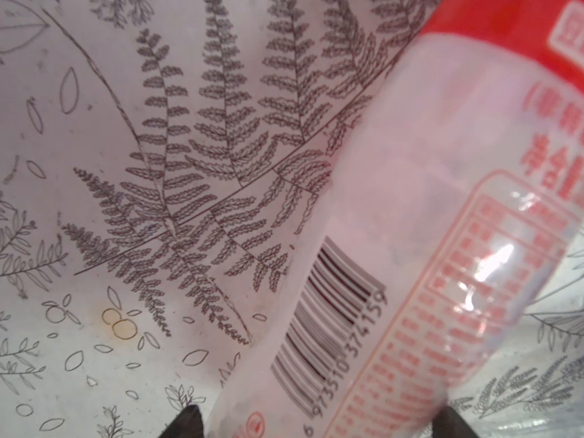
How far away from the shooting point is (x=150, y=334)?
133mm

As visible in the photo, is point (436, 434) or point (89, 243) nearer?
point (436, 434)

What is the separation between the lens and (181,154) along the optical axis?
0.112 metres

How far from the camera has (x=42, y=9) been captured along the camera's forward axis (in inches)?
4.06

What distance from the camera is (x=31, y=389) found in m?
0.143

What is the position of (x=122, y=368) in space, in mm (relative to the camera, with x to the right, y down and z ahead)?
(-63, 52, 138)

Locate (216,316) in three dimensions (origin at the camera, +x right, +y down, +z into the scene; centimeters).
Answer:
(-2.7, 3.3, 12.9)

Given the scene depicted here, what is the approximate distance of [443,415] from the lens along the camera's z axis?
83 millimetres

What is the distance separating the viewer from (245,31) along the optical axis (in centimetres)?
10.1

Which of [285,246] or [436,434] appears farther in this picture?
[285,246]

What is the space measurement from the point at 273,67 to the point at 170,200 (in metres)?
0.051

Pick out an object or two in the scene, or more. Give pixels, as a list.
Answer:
- bottle (459, 220)

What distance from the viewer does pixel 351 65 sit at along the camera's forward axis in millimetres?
101

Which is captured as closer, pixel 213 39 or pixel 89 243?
pixel 213 39

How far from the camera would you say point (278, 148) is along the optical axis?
0.360 feet

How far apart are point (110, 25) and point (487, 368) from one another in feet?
0.543

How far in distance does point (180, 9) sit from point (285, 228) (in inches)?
2.62

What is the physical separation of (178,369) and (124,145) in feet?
0.257
